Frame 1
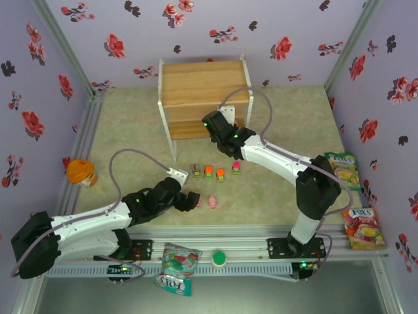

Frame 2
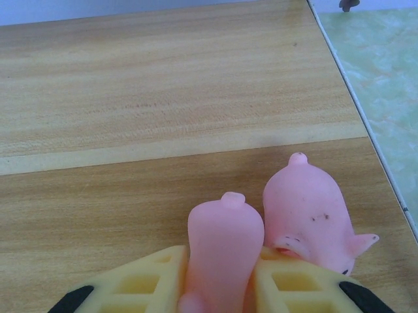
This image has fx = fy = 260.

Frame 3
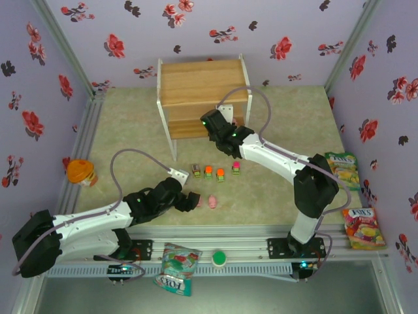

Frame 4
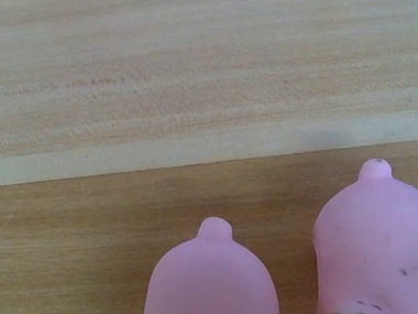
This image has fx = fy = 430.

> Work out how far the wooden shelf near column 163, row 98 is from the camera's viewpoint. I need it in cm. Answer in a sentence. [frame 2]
The wooden shelf near column 163, row 98 appears at a camera distance of 14.3 cm.
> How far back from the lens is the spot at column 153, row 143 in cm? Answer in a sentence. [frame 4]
Seen from the camera, the spot at column 153, row 143 lies at a depth of 12.8 cm.
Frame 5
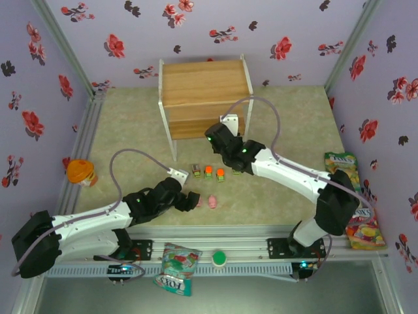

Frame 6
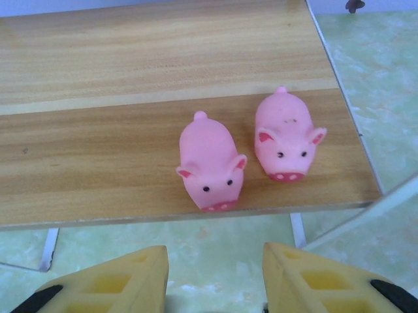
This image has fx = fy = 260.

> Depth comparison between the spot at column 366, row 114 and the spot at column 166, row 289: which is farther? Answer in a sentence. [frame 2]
When the spot at column 366, row 114 and the spot at column 166, row 289 are compared by camera distance, the farther is the spot at column 366, row 114.
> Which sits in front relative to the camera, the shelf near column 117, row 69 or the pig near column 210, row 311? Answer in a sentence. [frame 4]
Looking at the shelf near column 117, row 69 and the pig near column 210, row 311, what sits nearer the lens is the pig.
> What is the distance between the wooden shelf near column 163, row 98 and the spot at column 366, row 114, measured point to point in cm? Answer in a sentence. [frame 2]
Between the wooden shelf near column 163, row 98 and the spot at column 366, row 114, the distance is 29.3 cm.
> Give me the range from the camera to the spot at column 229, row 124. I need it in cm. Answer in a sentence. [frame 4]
Looking through the camera, the spot at column 229, row 124 is about 13.1 cm away.
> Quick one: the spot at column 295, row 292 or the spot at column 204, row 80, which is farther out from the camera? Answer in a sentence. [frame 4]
Of the pair the spot at column 204, row 80 and the spot at column 295, row 292, the one farther out is the spot at column 204, row 80.
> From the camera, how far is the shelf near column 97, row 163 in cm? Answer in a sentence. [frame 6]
The scene depth at the shelf near column 97, row 163 is 15.2 cm.
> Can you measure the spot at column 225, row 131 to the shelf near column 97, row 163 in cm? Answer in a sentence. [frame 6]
Measured in 3D, the distance from the spot at column 225, row 131 to the shelf near column 97, row 163 is 8.0 cm.
